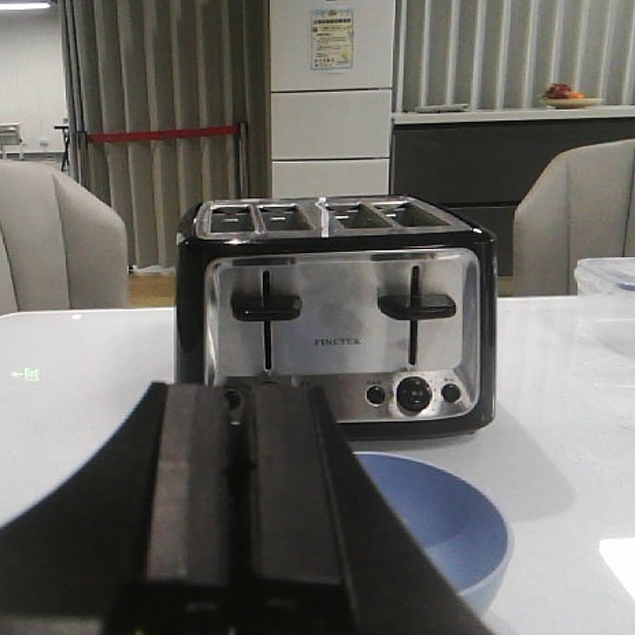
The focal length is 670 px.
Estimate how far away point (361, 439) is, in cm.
54.0
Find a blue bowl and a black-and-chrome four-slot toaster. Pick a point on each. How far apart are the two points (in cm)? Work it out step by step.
Blue bowl: at (450, 517), depth ≈ 39.7 cm
Black-and-chrome four-slot toaster: at (360, 299), depth ≈ 51.8 cm
Gap across the image ≈ 12.9 cm
Depth gap = 51.8 - 39.7 = 12.1 cm
Distance = √(gap across the image² + depth gap²) = √(12.9² + 12.1²) = 17.7 cm
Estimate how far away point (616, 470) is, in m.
0.509
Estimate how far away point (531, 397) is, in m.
0.634
